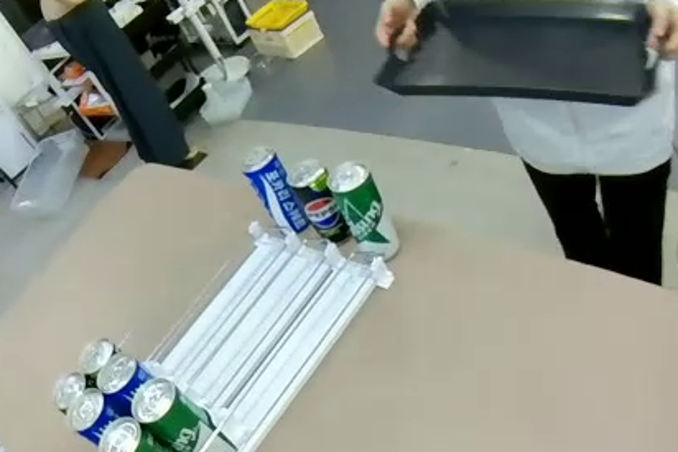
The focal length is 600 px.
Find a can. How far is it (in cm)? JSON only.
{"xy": [265, 171], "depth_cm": 78.3}
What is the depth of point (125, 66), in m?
2.396
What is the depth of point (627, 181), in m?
0.913
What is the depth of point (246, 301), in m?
0.809
